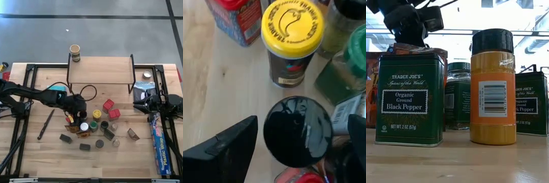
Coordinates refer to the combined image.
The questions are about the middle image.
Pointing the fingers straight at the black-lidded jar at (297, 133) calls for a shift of 0.3 centimeters to the left and 0.4 centimeters down.
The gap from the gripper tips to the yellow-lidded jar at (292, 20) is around 7.4 centimeters.
